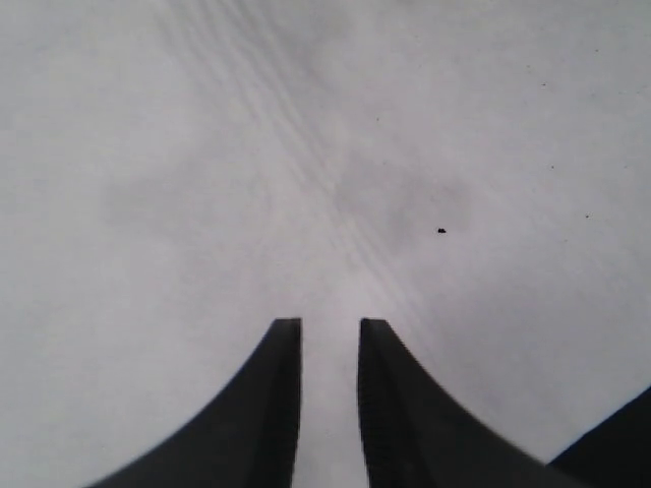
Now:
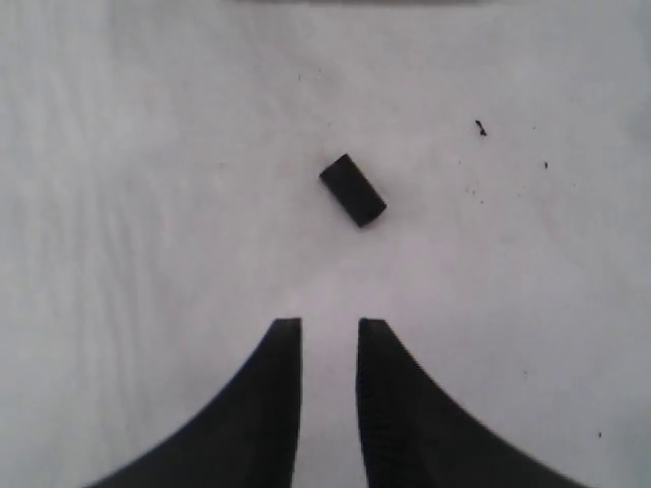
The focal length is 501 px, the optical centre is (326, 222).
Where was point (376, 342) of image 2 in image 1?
on the gripper
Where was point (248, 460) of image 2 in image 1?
on the gripper
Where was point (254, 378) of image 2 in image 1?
on the gripper
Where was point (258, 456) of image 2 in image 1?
on the gripper
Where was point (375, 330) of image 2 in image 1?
on the gripper
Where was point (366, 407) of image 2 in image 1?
on the gripper
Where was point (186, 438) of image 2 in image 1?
on the gripper
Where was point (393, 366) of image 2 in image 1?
on the gripper
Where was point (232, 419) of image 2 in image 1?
on the gripper
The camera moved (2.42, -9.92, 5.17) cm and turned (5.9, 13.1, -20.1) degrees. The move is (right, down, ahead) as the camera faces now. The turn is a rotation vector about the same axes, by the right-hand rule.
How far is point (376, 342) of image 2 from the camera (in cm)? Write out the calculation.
Same point in image 1: it moves with the camera, so can't triangulate
Depth ~ 10.2 cm
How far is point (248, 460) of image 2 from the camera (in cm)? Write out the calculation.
Same point in image 1: it moves with the camera, so can't triangulate
Depth ~ 6.4 cm
